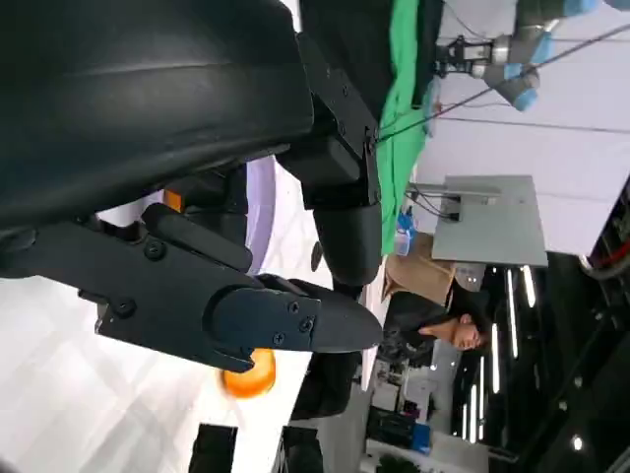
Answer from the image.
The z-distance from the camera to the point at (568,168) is 7 feet.
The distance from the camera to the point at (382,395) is 17 feet.
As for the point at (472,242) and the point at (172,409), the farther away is the point at (472,242).
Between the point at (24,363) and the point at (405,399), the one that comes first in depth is the point at (24,363).
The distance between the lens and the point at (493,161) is 7 feet.
